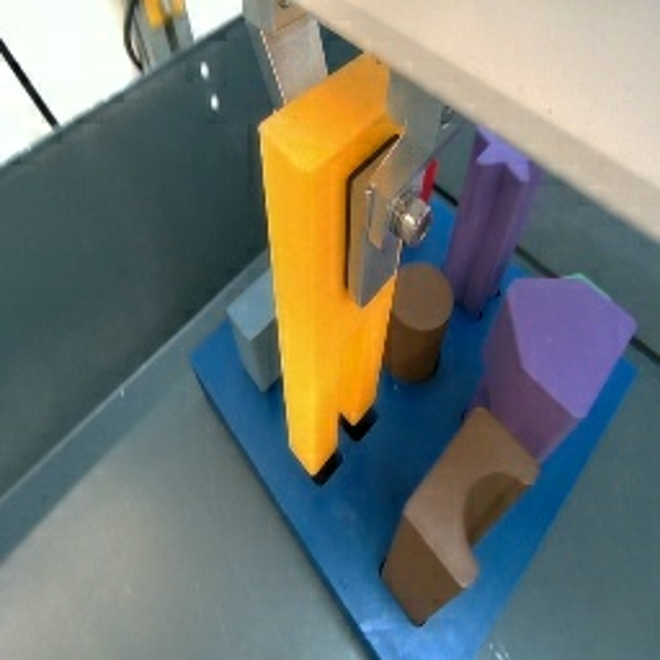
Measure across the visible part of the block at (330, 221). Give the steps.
Actual size ≈ 15.9 cm
Opposite edges: (330, 78), (330, 455)
Apparent size = 455 - 78 = 377 px
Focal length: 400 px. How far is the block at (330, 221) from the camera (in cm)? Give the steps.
Depth = focal length × actual size / apparent size = 400 × 15.9 / 377 = 16.9 cm
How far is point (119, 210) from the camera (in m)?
0.297
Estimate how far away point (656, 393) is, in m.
0.327
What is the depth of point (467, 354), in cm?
29.1
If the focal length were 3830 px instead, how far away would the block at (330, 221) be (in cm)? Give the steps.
Depth = focal length × actual size / apparent size = 3830 × 15.9 / 377 = 161.5 cm
